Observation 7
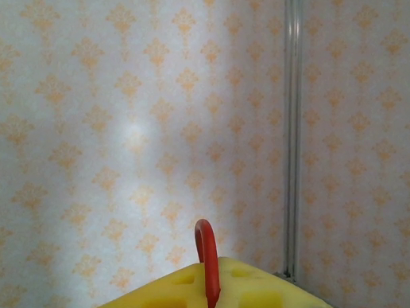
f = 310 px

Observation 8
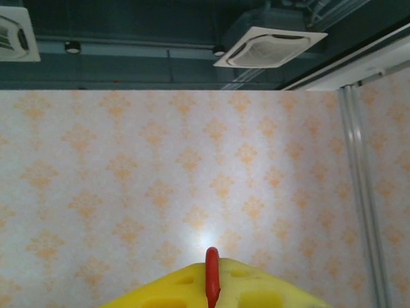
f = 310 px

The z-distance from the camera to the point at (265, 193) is 73.8 centimeters.
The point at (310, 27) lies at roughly 317.6 centimeters from the camera.
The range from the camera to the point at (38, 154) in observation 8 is 56.0 centimeters.
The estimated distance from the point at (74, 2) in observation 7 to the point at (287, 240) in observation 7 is 89.2 centimeters.
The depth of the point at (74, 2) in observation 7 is 56.4 centimeters.
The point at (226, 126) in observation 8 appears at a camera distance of 71.8 centimeters.
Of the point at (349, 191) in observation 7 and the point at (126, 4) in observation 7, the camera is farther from the point at (349, 191) in observation 7.
